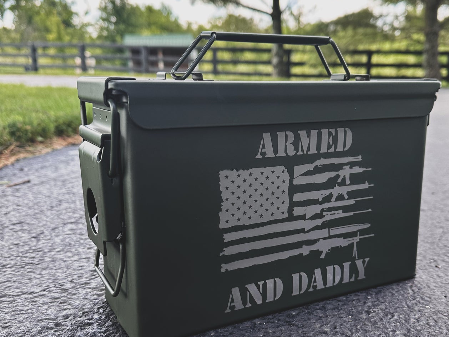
Query: How wide must the gripper open to fit around the olive green ammo can? A rough figure will do. Answer in a sentence.
Result: In reality, the olive green ammo can is 10 inches wide.
Query: What distance is there between the wire carrying handle at (x=255, y=39) and the olive green ammo can at (x=247, y=189)? A rough figure will do. Answer in a sentence.
Result: A straight line from the wire carrying handle at (x=255, y=39) to the olive green ammo can at (x=247, y=189) would be 5 inches long.
